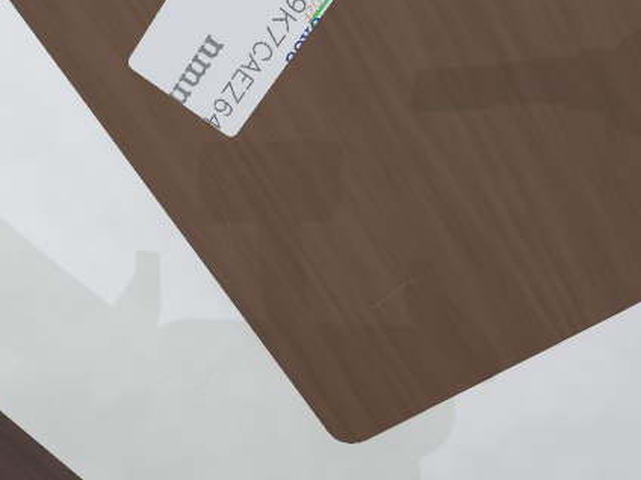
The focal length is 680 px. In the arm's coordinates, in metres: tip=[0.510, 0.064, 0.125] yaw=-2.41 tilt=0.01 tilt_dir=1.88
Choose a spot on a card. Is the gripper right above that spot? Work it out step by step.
Card: at (230, 38)
Spot straight below the gripper: (267, 108)
Error right in the image ≈ -0.016 m
Error up in the image ≈ 0.027 m
Image right, in the arm's axes = (cos(yaw), sin(yaw)) = (cos(-2.41), sin(-2.41)) = (-0.744, -0.668)
Image up, in the arm's axes = (-sin(yaw), cos(yaw)) = (0.668, -0.744)
Move = error right * image right + error up * image up = -0.016 * (-0.744, -0.668) + 0.027 * (0.668, -0.744) = (0.030, -0.009) m
Goal = tip + move = (0.510, 0.064) + (0.030, -0.009) = (0.540, 0.055) m
Length of the move = sqrt(0.030^2 + (-0.009)^2) = 0.031 m
Lined up (within 0.02 m)? 0.031 >= 0.02, so no
